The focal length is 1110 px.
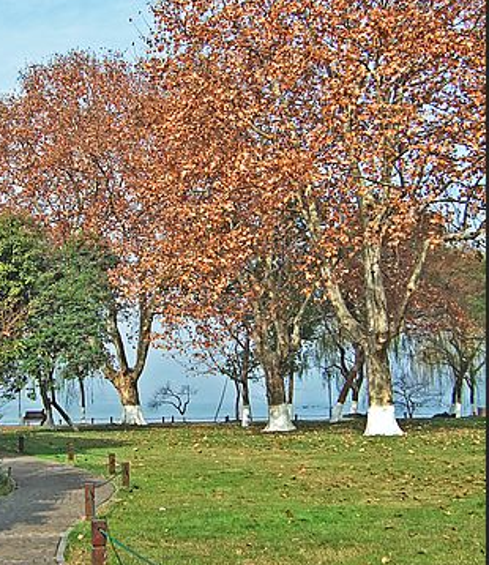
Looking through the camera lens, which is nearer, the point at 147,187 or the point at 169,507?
the point at 169,507

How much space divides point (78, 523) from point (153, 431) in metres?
27.6

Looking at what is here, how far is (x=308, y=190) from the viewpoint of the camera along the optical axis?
1261 inches

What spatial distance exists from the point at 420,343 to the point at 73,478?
3461 centimetres

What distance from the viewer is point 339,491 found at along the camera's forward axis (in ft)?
67.9

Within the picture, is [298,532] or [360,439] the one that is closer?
[298,532]

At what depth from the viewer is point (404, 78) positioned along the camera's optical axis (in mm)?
30327

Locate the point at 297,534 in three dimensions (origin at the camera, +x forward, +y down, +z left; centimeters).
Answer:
(1527, 345, -72)

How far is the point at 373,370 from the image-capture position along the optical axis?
33780 millimetres

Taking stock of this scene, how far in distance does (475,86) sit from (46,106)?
869 inches

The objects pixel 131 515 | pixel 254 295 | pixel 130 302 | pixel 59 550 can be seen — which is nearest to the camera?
pixel 59 550

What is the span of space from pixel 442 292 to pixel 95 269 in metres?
15.3

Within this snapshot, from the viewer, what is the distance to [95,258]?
45.5m

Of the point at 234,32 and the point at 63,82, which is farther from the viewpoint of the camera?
the point at 63,82

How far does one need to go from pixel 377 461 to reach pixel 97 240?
21.4 m

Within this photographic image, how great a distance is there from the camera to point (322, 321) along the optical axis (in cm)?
5015

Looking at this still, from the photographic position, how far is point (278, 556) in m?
13.4

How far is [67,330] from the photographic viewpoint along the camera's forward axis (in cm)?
4377

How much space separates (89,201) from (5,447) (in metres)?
12.4

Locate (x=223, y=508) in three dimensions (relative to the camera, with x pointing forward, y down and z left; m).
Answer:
(18.36, 3.75, 0.35)

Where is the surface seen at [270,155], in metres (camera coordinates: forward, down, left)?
(30.95, -3.55, -0.72)

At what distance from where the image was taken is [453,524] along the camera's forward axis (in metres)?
16.1

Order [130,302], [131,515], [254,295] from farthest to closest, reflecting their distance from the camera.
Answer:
[130,302], [254,295], [131,515]
